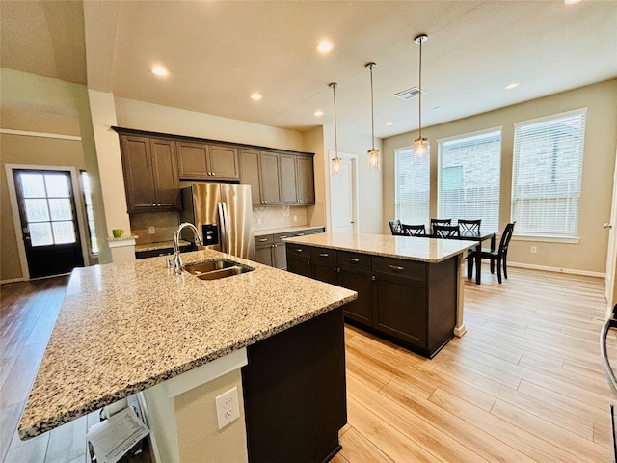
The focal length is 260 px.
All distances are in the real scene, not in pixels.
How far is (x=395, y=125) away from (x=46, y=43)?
5312 mm

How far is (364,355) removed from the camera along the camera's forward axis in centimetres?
234

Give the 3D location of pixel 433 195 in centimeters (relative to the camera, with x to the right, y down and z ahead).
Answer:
(275, -80, 580)

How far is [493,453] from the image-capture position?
4.58 ft

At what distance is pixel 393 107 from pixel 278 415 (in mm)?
4622

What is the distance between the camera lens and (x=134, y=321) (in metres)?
1.08

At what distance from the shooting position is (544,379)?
193 centimetres

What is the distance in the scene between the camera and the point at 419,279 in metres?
2.14

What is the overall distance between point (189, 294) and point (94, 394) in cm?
74

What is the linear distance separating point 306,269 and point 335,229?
2.50 metres

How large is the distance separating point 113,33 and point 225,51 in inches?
35.8

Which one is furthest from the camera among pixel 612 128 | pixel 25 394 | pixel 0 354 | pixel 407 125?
pixel 407 125

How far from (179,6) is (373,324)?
313 cm

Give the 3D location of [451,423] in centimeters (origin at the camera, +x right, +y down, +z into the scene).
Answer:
(87, 117, 160)

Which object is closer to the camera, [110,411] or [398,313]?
[110,411]

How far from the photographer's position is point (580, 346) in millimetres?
2295

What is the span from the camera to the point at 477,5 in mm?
2141

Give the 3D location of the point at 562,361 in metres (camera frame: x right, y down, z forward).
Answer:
(2.05, 1.05, 2.12)

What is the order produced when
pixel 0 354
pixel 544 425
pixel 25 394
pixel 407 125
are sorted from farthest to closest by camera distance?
pixel 407 125 → pixel 0 354 → pixel 25 394 → pixel 544 425

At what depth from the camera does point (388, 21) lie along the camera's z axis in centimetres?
228

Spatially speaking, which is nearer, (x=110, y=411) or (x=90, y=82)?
(x=110, y=411)

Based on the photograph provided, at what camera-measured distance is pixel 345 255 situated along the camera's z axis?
8.89 ft

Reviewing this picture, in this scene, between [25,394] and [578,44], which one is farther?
[578,44]
